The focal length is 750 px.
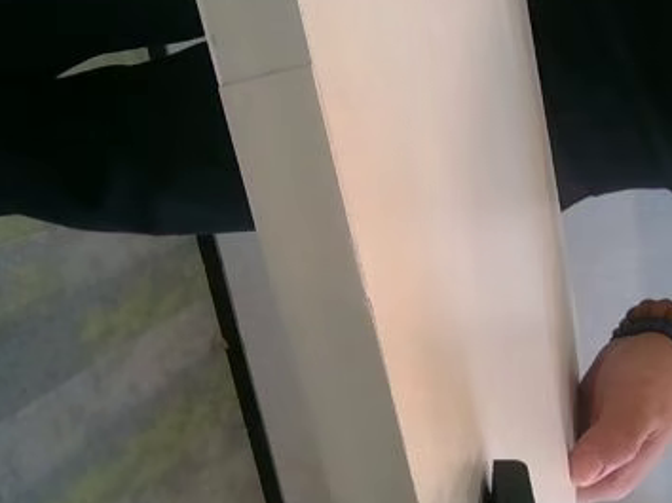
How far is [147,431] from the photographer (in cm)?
134.6

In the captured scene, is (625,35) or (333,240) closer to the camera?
(333,240)

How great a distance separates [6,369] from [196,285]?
529 mm

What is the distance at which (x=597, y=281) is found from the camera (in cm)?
135.3

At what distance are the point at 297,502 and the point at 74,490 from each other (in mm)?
650

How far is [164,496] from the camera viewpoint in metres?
1.367

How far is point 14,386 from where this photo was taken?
107.9cm

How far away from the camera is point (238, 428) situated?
1.640 m

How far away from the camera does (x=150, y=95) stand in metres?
0.702

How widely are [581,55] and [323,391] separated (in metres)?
0.496

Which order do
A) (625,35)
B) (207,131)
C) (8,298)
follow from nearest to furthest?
(625,35) → (207,131) → (8,298)

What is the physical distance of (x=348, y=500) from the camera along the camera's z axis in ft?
0.386

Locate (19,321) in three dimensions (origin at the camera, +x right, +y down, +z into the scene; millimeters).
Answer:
(-453, 102, 1107)

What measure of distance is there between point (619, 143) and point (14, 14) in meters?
0.580

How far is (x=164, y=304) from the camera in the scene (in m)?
1.448

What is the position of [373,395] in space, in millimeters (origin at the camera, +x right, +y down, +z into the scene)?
(6, 22, 113)

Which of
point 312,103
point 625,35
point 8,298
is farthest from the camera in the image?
point 8,298

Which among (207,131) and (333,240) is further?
(207,131)

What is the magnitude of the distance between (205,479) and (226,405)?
171 millimetres

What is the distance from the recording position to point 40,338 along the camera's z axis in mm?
1141

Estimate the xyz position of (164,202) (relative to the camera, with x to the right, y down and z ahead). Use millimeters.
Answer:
(-160, -46, 718)

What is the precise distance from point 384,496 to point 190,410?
1.420 metres

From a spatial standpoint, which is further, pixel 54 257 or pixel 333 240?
pixel 54 257
